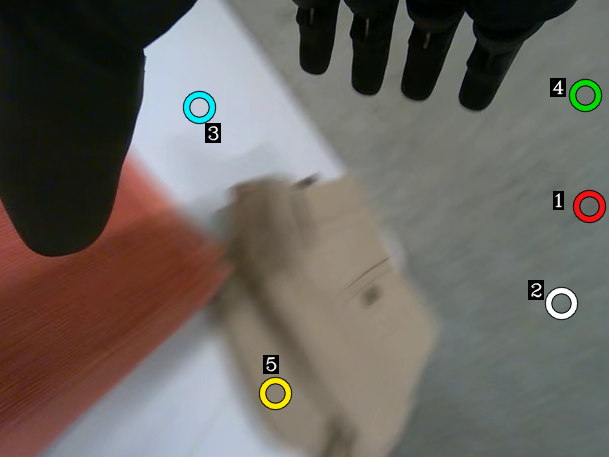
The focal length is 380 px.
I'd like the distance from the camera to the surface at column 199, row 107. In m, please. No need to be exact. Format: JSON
{"answer_m": 0.40}

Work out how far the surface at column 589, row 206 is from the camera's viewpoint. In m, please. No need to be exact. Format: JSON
{"answer_m": 0.55}

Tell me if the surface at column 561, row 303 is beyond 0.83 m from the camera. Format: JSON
{"answer": false}

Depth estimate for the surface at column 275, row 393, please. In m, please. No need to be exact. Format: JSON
{"answer_m": 0.27}

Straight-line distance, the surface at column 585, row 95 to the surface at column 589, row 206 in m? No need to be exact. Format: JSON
{"answer_m": 0.16}

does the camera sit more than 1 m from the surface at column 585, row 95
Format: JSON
{"answer": false}

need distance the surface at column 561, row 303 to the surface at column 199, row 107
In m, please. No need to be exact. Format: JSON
{"answer_m": 0.62}

